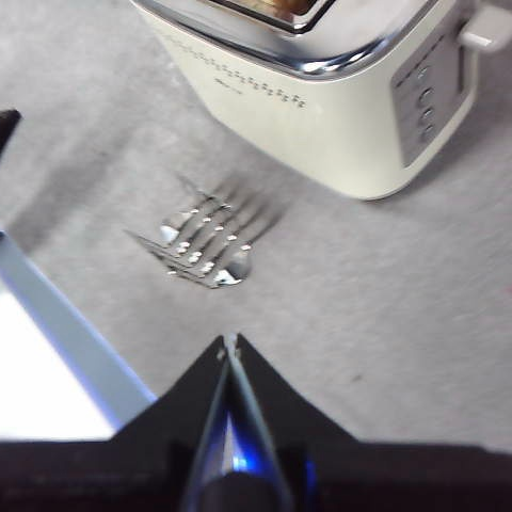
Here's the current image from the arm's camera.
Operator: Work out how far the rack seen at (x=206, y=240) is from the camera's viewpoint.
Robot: About 48.2 centimeters
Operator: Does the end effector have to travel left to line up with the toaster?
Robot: No
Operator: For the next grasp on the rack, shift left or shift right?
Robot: Left
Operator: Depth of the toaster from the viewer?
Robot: About 28.2 centimeters
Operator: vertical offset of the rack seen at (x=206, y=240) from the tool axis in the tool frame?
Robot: 8.9 centimeters down
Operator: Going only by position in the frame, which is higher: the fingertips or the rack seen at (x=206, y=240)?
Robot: The rack seen at (x=206, y=240)
